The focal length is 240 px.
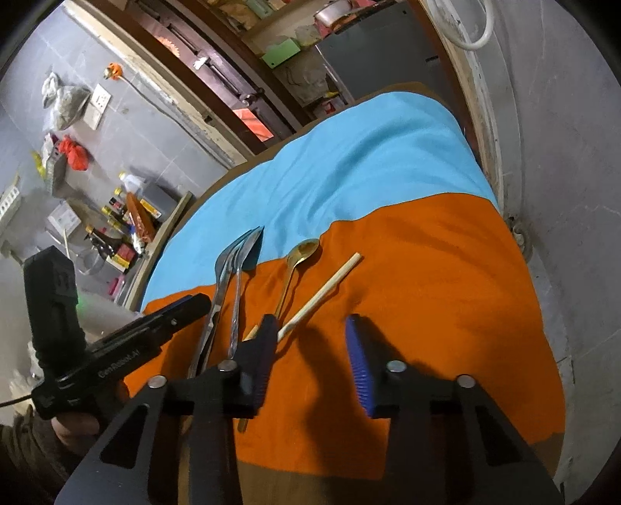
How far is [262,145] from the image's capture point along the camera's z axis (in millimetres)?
741

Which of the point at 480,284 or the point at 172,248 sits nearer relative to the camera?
the point at 480,284

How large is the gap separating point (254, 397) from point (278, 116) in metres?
1.382

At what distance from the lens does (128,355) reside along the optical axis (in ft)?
0.336

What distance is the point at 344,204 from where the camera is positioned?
0.173 metres

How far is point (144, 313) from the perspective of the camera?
0.300 m

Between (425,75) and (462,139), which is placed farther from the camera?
(425,75)

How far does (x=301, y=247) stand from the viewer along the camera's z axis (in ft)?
0.578

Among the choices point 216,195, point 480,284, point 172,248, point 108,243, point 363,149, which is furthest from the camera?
point 108,243

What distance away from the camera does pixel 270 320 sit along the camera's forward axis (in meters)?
0.110

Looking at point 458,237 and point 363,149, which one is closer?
point 458,237

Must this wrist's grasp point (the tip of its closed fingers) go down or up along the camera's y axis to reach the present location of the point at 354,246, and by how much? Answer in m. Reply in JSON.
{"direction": "up", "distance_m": 0.045}

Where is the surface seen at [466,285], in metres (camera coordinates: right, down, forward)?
(0.075, 0.012, 0.094)

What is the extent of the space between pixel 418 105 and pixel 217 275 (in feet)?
0.826

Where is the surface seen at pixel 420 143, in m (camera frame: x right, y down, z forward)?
(0.087, -0.090, 0.155)

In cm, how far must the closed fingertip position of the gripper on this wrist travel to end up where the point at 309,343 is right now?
1.1

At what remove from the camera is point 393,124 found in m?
0.170

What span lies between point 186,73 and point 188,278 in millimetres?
674

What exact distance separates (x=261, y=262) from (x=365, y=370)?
0.469ft

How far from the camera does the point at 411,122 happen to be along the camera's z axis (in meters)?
0.163

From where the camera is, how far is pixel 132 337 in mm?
107

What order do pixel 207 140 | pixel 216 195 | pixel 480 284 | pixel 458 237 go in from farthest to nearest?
pixel 207 140, pixel 216 195, pixel 458 237, pixel 480 284

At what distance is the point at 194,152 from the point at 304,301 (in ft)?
2.258

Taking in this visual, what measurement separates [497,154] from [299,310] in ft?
2.590

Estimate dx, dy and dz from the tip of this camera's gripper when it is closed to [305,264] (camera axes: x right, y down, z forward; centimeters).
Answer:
(-0.3, -3.3, 3.8)

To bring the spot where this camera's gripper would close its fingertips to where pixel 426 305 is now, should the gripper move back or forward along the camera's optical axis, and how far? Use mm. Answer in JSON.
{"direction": "back", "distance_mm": 28}

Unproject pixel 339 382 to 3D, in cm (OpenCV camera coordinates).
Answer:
(1.5, 6.1, 10.6)
